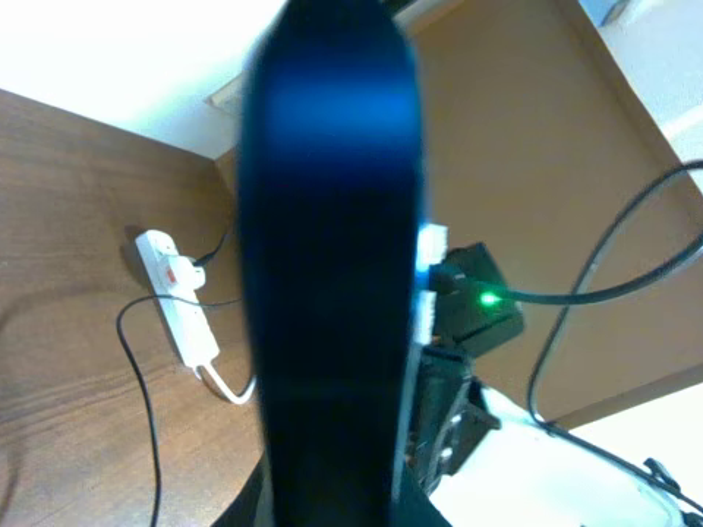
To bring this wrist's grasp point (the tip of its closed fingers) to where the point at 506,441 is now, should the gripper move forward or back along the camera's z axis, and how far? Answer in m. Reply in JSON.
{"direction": "forward", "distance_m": 0.258}

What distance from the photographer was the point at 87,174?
2.139 feet

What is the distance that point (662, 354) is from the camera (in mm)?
847

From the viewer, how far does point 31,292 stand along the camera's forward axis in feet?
1.57

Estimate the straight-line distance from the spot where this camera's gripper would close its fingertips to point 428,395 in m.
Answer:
0.16

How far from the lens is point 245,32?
2.393 ft

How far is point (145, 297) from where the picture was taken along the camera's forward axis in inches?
25.00

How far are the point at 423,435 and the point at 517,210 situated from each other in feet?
2.44

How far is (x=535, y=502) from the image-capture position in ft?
1.21

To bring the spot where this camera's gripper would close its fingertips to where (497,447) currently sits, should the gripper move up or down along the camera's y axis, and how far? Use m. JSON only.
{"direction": "down", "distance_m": 0.102}

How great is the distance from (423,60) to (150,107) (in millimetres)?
544

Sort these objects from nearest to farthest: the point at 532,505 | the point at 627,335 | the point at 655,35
the point at 532,505
the point at 627,335
the point at 655,35

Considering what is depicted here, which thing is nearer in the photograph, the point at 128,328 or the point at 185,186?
the point at 128,328

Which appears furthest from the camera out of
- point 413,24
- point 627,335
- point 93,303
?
point 413,24

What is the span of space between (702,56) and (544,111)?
1.704 feet

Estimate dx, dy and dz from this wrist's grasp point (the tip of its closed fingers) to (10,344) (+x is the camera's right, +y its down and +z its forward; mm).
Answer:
(-315, 42, 336)

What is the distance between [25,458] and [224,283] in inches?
18.91

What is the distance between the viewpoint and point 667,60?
3.707 ft

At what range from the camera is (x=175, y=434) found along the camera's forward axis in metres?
0.56

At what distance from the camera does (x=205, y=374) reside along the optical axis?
0.68m

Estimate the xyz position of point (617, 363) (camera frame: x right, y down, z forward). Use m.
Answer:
(0.479, 0.181, 0.869)

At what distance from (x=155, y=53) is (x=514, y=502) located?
2.303ft

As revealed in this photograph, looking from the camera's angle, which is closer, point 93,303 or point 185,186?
point 93,303

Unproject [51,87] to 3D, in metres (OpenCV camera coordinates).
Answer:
(-0.405, -0.239, 0.625)

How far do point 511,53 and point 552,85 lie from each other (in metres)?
0.10

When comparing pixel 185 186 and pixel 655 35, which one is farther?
pixel 655 35

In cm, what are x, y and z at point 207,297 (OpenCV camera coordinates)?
(-23.9, 5.7, 78.0)
